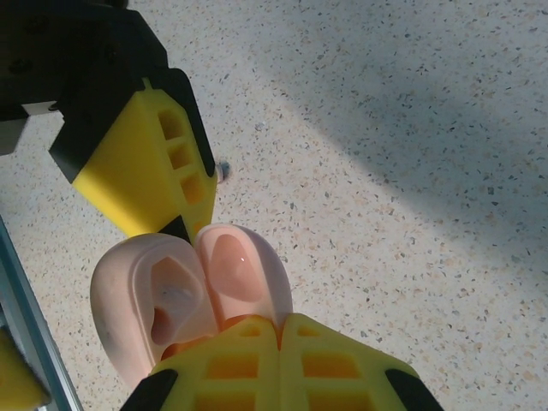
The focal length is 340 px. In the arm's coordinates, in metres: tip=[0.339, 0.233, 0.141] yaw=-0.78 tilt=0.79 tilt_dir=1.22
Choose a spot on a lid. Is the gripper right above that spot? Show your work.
Lid: at (244, 270)
Going straight down, the gripper lands at: (361, 309)
Gap right in the picture ≈ -0.005 m
Gap up in the picture ≈ 0.016 m
Picture right, in the arm's axes = (cos(yaw), sin(yaw)) = (cos(-0.78), sin(-0.78)) = (0.711, -0.703)
Picture up, in the arm's axes = (-sin(yaw), cos(yaw)) = (0.703, 0.711)
Move = gap right · picture right + gap up · picture up = -0.005 · (0.711, -0.703) + 0.016 · (0.703, 0.711) = (0.008, 0.015) m
Goal = tip + move = (0.339, 0.233) + (0.008, 0.015) = (0.347, 0.248) m
Length of the move = √(0.008² + 0.015²) = 0.017 m
Lined up (within 0.02 m)? 0.017 < 0.02, so yes
